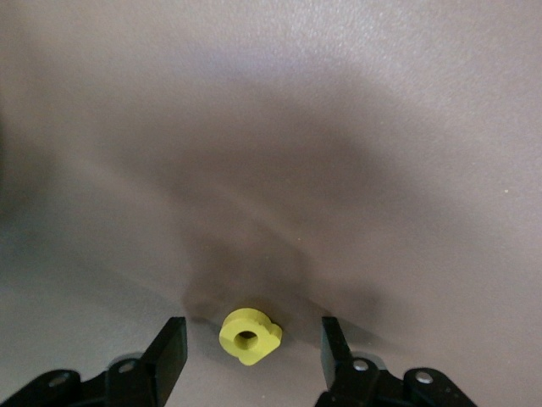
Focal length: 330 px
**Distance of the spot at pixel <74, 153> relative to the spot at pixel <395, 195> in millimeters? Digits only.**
126

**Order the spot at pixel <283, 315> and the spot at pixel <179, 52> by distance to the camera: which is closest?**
spot at pixel <179, 52>

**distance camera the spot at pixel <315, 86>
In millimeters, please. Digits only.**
113

